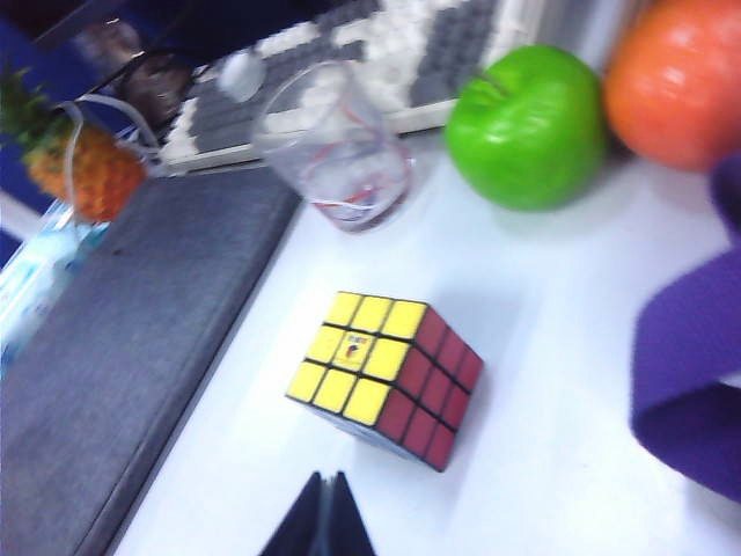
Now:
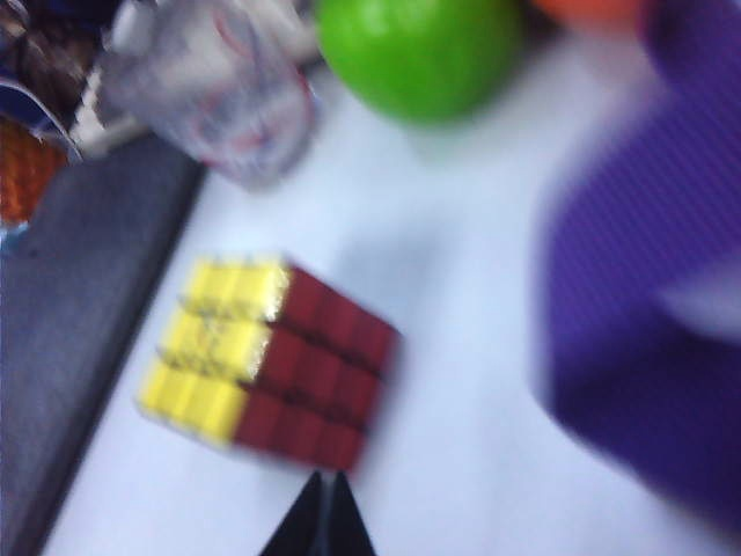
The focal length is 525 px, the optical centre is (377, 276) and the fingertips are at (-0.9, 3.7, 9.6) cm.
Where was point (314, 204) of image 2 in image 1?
[409, 252]
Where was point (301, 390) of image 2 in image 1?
[424, 398]
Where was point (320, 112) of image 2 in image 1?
[413, 178]
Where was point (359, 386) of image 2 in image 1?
[459, 399]
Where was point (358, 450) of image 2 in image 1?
[451, 446]
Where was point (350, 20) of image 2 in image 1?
[477, 128]
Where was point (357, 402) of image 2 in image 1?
[456, 411]
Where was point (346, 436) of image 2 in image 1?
[446, 435]
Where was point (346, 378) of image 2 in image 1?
[452, 392]
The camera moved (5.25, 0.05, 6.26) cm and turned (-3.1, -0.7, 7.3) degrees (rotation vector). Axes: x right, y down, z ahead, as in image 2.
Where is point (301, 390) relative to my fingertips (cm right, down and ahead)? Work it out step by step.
Match in image 1: (424, 398)
Lens distortion: small
With the camera's turn undone = (424, 398) rotated by (3.1, 0.7, -7.3) degrees = (443, 361)
Shift in x = 443 - 301 = 142 px
Pixels from centre = 443 - 377 = 66 px
Depth = (focal length × move right - pixels from centre × move ahead) / shift = (525 × 5.25 - 66 × 6.26) / 142 = (2756.25 - 413.16) / 142 = 2343.09 / 142 = 16.5 cm
Right of the camera = (x - centre x) × depth / focal length = (301 - 377) × 16.5 / 525 = -2.4 cm
Down from the camera = (y - centre y) × depth / focal length = (390 - 276) × 16.5 / 525 = 3.6 cm
From the fingertips = (right, down, depth) - fingertips = (-2.4, 3.6, 16.5) - (-0.9, 3.7, 9.6) = (-1.5, -0.1, 6.9) cm
Between the fingers? no
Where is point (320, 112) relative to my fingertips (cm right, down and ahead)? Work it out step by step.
Match in image 1: (413, 178)
Lens distortion: small
With the camera's turn undone = (413, 178) rotated by (3.1, 0.7, -7.3) degrees = (405, 144)
Shift in x = 405 - 320 = 85 px
Pixels from centre = 405 - 377 = 28 px
Depth = (focal length × move right - pixels from centre × move ahead) / shift = (525 × 5.25 - 28 × 6.26) / 85 = (2756.25 - 175.28) / 85 = 2580.97 / 85 = 30.4 cm
Right of the camera = (x - centre x) × depth / focal length = (320 - 377) × 30.4 / 525 = -3.3 cm
Down from the camera = (y - centre y) × depth / focal length = (112 - 276) × 30.4 / 525 = -9.5 cm
From the fingertips = (right, down, depth) - fingertips = (-3.3, -9.5, 30.4) - (-0.9, 3.7, 9.6) = (-2.4, -13.2, 20.8) cm
Between the fingers? no
